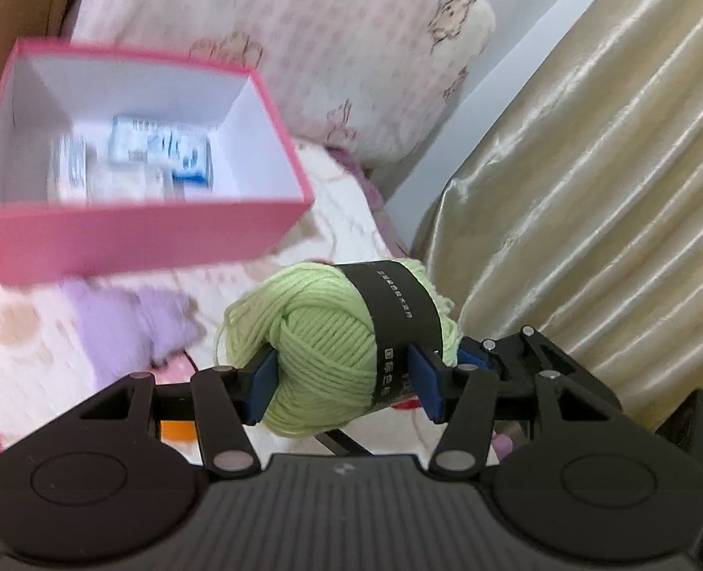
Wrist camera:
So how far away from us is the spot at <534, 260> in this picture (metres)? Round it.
0.76 metres
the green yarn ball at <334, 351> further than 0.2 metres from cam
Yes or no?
no
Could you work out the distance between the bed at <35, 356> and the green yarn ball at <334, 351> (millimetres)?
262 millimetres
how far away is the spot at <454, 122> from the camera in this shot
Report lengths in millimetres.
910 millimetres
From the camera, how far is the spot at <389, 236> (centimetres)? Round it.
58 centimetres
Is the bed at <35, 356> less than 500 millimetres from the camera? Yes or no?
yes
